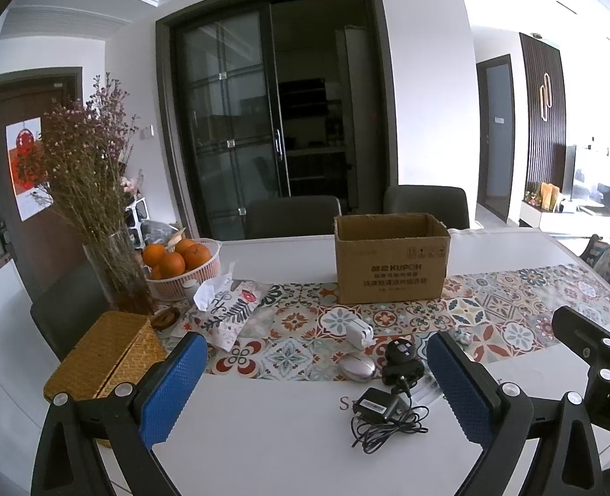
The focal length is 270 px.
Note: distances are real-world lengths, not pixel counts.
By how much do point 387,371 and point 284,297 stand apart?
322 millimetres

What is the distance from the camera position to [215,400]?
0.373 meters

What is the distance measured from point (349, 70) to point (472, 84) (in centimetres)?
84.6

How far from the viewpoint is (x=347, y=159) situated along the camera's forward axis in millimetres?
1837

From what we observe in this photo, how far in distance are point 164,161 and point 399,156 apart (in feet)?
5.419

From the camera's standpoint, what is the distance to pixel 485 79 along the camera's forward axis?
2.632 meters

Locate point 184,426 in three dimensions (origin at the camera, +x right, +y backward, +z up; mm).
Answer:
(-197, -324, -282)

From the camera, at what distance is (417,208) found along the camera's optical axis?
1.030 meters

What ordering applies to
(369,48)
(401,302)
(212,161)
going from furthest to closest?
(212,161), (369,48), (401,302)

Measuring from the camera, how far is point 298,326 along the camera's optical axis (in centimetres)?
52.5

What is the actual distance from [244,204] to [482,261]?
1.650 metres

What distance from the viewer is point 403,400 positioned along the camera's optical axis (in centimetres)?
31.8

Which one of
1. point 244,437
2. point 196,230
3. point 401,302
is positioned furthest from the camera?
point 196,230

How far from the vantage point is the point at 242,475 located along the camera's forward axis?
0.253 metres

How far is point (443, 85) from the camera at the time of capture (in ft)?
4.246

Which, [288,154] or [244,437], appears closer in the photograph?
[244,437]

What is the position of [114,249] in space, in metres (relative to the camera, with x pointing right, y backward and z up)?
(-0.412, -0.468, 0.002)

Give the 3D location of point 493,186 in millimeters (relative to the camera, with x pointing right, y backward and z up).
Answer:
(2794, -3180, 951)

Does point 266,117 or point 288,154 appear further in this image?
point 288,154

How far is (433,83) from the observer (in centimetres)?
130.3

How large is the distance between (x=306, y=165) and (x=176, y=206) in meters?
1.058

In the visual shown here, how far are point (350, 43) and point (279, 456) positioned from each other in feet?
6.917
